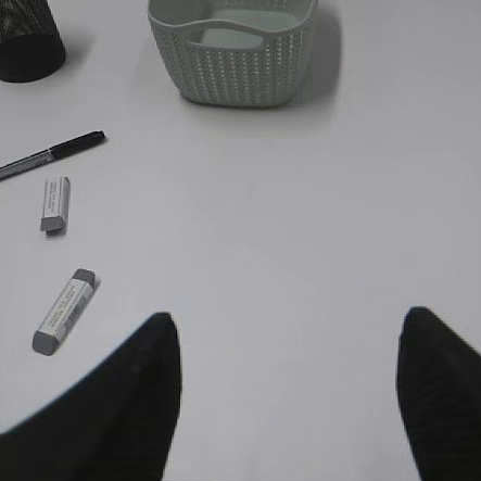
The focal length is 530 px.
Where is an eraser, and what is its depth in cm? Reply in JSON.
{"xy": [76, 293], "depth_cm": 38.8}
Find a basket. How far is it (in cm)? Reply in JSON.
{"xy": [233, 53], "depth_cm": 46.8}
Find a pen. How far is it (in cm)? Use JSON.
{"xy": [81, 143], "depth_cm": 49.0}
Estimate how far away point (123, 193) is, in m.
0.46
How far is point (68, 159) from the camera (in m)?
0.49
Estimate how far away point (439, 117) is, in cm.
52.5
